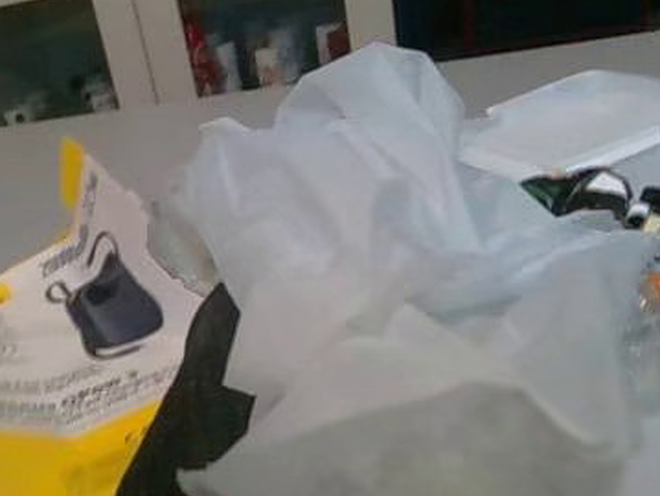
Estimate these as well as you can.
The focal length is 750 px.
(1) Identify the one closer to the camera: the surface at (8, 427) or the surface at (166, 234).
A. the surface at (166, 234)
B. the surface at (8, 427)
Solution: A
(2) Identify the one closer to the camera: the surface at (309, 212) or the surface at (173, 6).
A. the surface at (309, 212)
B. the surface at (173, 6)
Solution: A
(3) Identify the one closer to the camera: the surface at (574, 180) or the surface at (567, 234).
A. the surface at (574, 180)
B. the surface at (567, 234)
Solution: B
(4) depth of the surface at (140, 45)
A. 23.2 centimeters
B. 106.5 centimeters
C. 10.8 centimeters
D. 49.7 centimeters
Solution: B
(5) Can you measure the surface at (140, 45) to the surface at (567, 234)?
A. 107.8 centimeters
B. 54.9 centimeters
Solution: A
